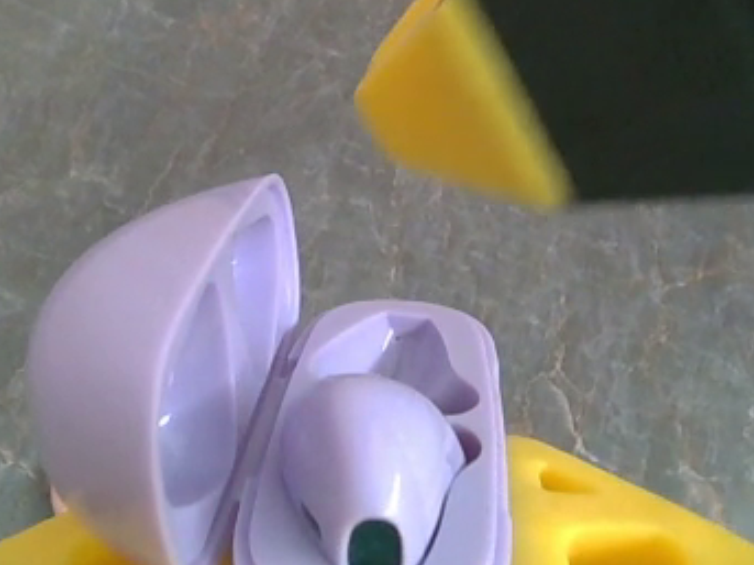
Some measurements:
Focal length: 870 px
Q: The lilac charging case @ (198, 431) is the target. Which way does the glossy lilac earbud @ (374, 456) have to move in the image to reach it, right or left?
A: left
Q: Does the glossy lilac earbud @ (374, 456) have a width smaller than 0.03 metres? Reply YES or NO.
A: YES
